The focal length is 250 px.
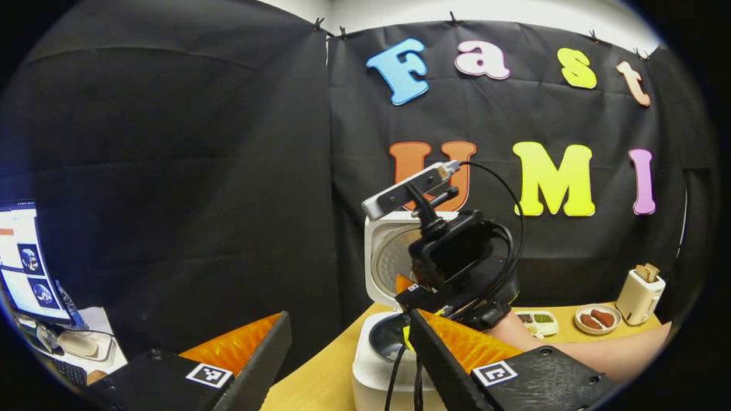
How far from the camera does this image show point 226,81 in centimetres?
60.7

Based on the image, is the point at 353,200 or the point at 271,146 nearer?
the point at 271,146

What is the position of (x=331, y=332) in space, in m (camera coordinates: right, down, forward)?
(-0.145, 0.629, 0.949)

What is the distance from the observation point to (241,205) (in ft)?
2.259

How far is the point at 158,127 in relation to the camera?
18.33 inches

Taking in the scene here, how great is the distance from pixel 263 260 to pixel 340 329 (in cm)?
54.6

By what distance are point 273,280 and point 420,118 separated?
853mm

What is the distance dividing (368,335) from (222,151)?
66.7 cm

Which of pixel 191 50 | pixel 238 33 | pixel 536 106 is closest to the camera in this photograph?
pixel 191 50

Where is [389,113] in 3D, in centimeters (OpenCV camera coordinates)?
(9.7, -40.9, 91.3)

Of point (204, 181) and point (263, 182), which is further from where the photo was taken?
point (263, 182)

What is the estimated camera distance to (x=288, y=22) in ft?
2.444

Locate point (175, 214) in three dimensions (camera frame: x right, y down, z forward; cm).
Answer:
(-51.5, 2.9, 53.2)

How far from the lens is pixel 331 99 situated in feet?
3.198

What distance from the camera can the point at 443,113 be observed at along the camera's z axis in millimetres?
846

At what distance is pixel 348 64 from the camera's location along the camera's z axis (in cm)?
94.3

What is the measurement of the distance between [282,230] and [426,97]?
2.535ft

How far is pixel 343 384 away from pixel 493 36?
4.512 ft

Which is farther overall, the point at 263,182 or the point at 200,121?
the point at 263,182

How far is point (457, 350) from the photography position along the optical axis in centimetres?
9.2

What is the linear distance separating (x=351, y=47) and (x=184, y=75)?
2.485 feet

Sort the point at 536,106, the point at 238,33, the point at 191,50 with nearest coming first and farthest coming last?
the point at 191,50 < the point at 238,33 < the point at 536,106

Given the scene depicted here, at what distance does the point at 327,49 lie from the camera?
965mm
